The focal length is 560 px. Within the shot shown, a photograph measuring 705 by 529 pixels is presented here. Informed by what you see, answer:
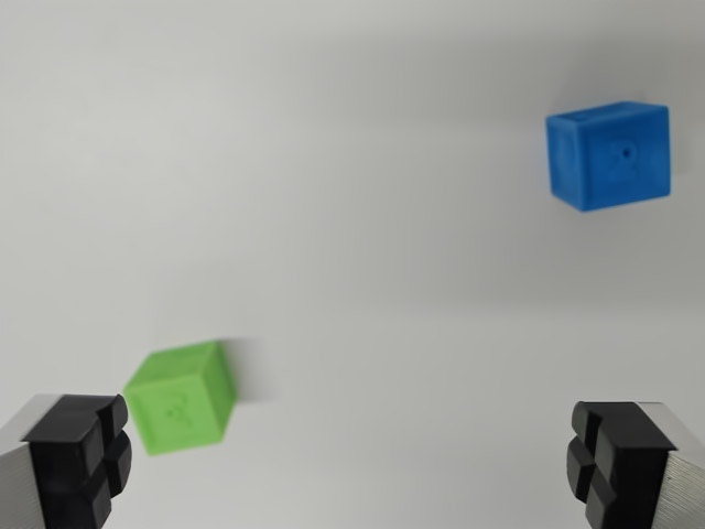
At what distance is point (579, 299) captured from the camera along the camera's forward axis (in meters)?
0.418

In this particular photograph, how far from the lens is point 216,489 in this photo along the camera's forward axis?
0.470 metres

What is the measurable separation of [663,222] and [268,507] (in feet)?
1.262

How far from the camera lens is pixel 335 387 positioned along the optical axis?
1.443ft

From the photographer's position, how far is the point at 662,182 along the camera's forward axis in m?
0.337

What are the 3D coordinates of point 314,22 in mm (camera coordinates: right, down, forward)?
(-30, -155, 357)

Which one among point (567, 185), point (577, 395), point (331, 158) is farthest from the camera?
point (577, 395)

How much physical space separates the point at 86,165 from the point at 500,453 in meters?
0.383

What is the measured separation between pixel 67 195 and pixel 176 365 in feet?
0.460

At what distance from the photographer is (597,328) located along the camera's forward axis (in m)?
0.426

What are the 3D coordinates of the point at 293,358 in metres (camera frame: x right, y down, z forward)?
(-0.052, 0.072, 0.432)

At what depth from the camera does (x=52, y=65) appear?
0.364 meters

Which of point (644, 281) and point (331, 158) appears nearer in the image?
point (331, 158)

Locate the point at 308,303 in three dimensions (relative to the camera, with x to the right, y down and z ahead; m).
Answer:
(-0.039, 0.028, 0.417)

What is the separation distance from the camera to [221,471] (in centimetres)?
46.4

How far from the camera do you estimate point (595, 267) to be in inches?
16.14

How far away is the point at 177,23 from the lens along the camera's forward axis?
35.7cm

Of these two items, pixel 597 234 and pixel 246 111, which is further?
pixel 597 234

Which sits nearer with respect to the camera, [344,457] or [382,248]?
[382,248]

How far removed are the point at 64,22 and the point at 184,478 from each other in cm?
35.1

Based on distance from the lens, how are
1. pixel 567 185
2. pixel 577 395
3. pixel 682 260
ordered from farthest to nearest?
pixel 577 395, pixel 682 260, pixel 567 185

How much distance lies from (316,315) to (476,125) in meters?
0.178

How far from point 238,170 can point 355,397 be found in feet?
0.646
